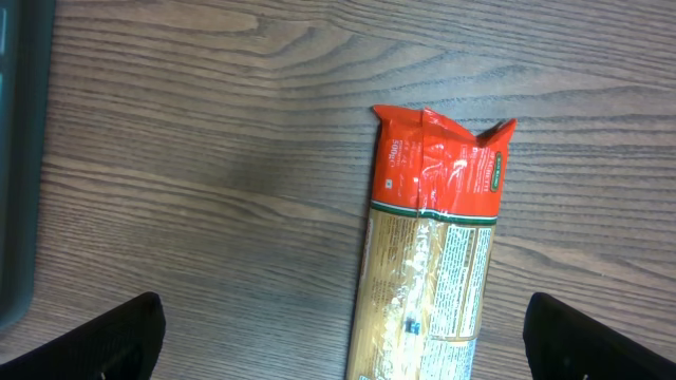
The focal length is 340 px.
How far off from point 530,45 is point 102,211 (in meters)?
0.33

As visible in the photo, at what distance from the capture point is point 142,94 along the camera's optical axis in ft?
0.79

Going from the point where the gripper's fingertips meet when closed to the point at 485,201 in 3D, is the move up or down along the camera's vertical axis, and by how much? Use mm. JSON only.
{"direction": "up", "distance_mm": 28}

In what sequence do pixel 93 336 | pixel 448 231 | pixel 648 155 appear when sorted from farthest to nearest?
pixel 648 155 → pixel 448 231 → pixel 93 336

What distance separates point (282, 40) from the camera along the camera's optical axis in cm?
23.5

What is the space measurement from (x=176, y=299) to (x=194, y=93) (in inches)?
6.05

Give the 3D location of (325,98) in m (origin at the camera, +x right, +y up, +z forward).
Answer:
(-0.010, 0.064, 0.239)

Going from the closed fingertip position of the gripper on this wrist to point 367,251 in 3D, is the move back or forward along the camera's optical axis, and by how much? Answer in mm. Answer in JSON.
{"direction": "forward", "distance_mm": 136}

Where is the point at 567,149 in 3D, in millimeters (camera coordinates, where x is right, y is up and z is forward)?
(160, 29, 238)

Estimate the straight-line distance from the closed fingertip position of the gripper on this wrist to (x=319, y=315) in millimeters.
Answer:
173

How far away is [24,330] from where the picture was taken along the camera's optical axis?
0.27 metres

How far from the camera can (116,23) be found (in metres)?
0.24

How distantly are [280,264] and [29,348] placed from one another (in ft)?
0.70

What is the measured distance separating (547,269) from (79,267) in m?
0.35

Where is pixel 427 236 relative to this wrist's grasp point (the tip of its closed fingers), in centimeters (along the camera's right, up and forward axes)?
(5.5, 0.5, 11.6)

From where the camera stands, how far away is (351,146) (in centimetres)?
24.2

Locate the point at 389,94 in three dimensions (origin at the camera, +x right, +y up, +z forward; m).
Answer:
(0.034, 0.067, 0.237)

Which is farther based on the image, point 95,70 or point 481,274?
point 95,70

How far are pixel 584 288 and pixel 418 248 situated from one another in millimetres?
141

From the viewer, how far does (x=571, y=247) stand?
0.808 ft

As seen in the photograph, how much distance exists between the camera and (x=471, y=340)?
0.23 metres

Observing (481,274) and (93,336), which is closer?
(93,336)

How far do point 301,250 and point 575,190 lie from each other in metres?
0.20

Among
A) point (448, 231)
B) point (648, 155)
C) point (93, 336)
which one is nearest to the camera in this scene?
point (93, 336)

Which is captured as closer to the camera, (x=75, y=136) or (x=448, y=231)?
(x=448, y=231)

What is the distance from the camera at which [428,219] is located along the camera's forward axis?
0.686ft

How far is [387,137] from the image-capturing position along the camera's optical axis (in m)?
0.22
